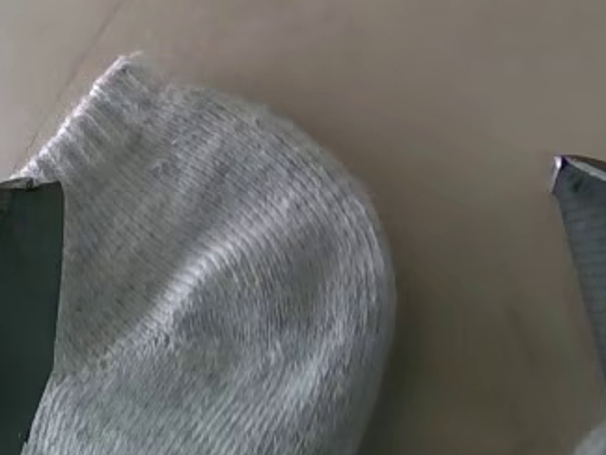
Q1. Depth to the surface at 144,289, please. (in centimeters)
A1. 10.9 cm

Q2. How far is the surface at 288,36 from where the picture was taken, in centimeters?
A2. 12.9 cm

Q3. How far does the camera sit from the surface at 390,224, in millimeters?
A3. 115 mm

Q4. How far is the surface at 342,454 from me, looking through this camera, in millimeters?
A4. 97 mm

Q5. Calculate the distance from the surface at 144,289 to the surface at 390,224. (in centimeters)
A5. 3.9 cm

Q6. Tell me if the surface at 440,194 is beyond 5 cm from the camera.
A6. Yes

